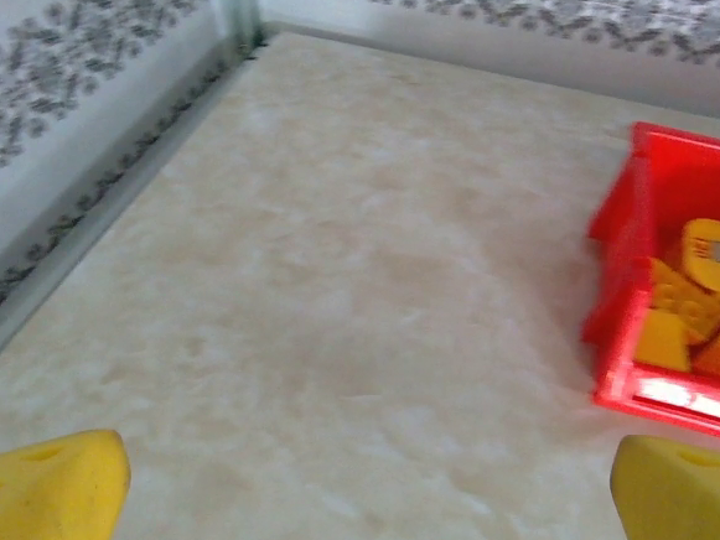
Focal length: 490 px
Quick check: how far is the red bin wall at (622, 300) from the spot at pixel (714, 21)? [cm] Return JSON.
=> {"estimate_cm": 31.5}
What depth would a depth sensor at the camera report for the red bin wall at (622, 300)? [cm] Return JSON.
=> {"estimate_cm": 26.4}
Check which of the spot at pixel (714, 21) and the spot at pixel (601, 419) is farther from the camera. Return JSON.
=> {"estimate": "spot at pixel (714, 21)"}
